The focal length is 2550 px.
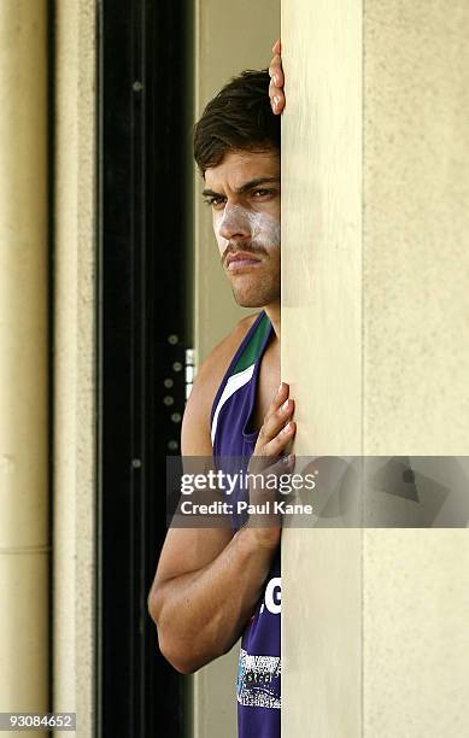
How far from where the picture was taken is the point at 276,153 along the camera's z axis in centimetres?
450

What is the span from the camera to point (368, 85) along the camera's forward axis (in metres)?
2.20

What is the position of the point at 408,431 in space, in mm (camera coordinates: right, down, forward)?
(148, 53, 2178)

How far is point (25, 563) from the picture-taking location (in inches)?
280

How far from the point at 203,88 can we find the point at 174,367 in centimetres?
78

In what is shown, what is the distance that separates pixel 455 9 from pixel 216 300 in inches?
186

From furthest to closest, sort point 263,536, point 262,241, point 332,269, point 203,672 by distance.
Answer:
point 203,672 > point 262,241 > point 263,536 > point 332,269

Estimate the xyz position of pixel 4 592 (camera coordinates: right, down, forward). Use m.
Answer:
(-0.64, 0.62, 7.06)

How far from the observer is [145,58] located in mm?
7023

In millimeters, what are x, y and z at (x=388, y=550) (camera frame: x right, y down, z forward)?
(132, 155, 2172)

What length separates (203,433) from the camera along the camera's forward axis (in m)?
4.62

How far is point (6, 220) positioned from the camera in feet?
23.4

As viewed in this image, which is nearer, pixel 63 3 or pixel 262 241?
pixel 262 241

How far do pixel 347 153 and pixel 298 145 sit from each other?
3.04 feet

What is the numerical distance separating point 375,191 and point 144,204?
190 inches

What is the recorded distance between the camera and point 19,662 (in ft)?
23.4

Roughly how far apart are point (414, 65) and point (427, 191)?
108 millimetres

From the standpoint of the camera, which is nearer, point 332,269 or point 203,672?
point 332,269

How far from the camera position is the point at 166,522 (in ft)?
23.0

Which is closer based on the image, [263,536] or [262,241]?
[263,536]

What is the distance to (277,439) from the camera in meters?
3.34

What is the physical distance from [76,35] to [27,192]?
465mm

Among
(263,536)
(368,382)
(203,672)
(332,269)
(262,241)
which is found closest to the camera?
(368,382)
